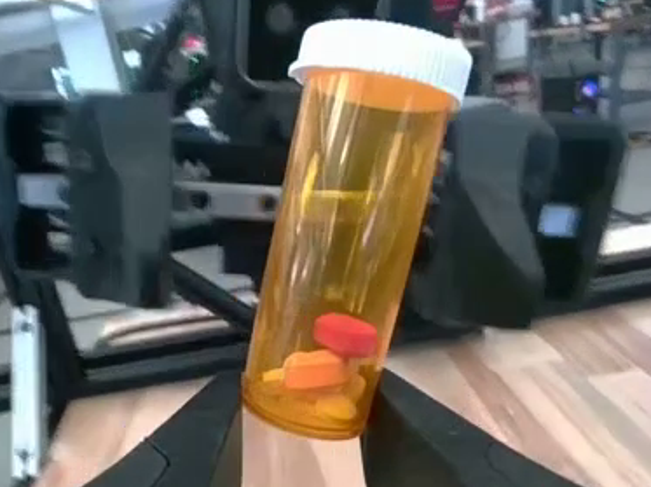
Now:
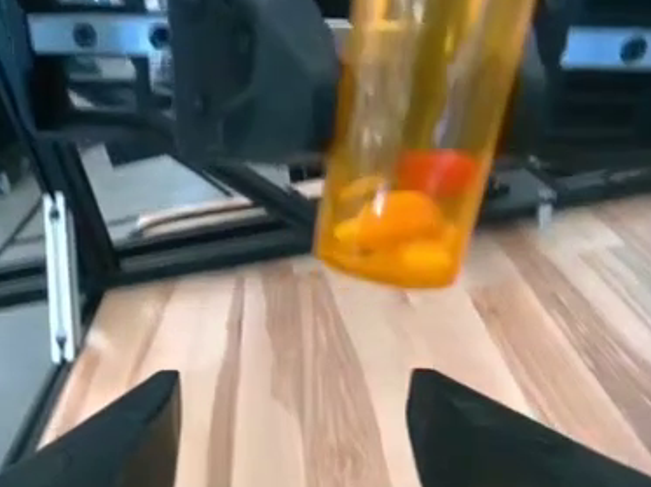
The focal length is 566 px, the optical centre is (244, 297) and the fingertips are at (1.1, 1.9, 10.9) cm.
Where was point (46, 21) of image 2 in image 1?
[34, 180]
